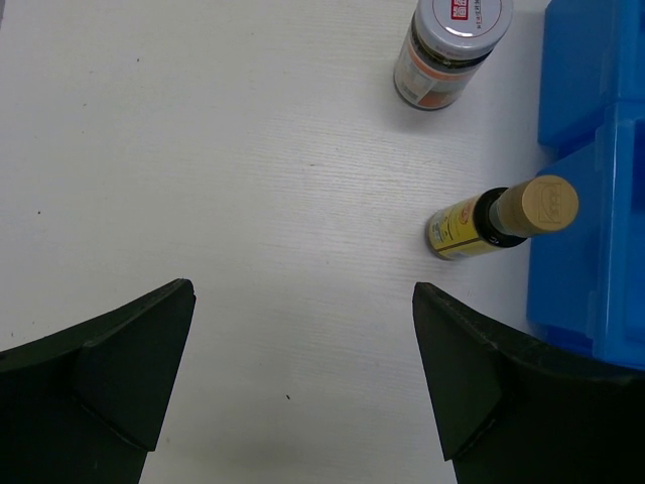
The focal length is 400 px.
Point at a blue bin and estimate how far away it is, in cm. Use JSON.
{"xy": [588, 267], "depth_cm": 24.7}
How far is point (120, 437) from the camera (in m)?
0.097
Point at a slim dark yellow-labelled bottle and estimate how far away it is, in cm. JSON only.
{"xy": [498, 219], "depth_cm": 21.5}
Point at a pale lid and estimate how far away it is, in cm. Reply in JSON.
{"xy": [462, 29], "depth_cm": 25.3}
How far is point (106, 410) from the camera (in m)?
0.091
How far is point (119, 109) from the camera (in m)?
0.355
